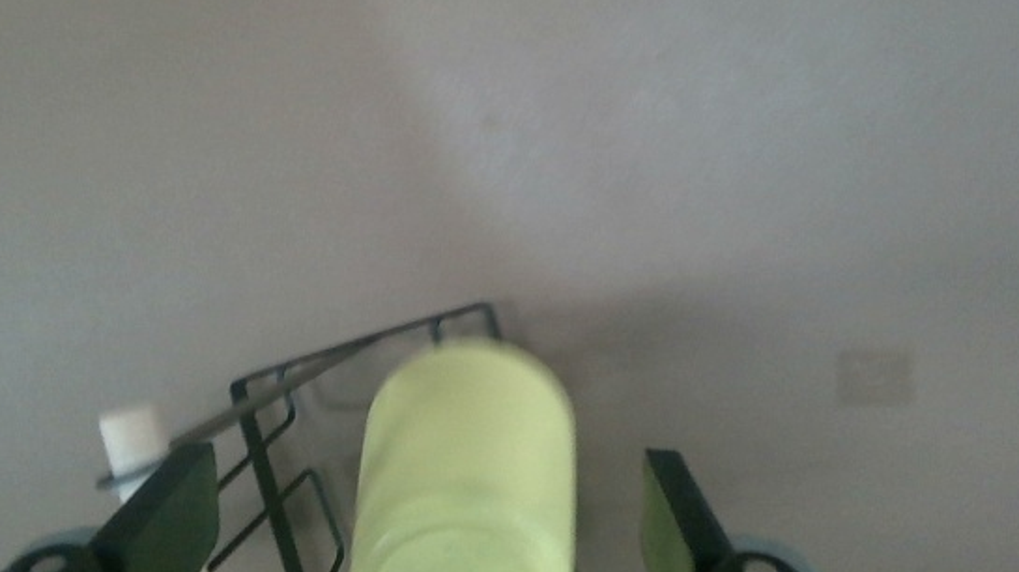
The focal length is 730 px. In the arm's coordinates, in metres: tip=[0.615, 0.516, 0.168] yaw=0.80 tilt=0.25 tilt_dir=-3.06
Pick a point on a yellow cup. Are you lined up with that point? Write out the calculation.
Yellow cup: pixel (466, 488)
Going straight down, the gripper lands at: (445, 451)
Error right in the image: about 0.007 m
Error up in the image: about -0.006 m
Image right, in the arm's axes = (cos(yaw), sin(yaw)) = (cos(0.80), sin(0.80)) = (0.697, 0.717)
Image up, in the arm's axes = (-sin(yaw), cos(yaw)) = (-0.717, 0.697)
Move = error right * image right + error up * image up = 0.007 * (0.697, 0.717) + (-0.006) * (-0.717, 0.697) = (0.009, 0.001) m
Goal = tip + move = (0.615, 0.516) + (0.009, 0.001) = (0.624, 0.517) m
Length of the move = sqrt(0.009^2 + 0.001^2) = 0.009 m
Lined up (within 0.02 m)? 0.009 < 0.02, so yes
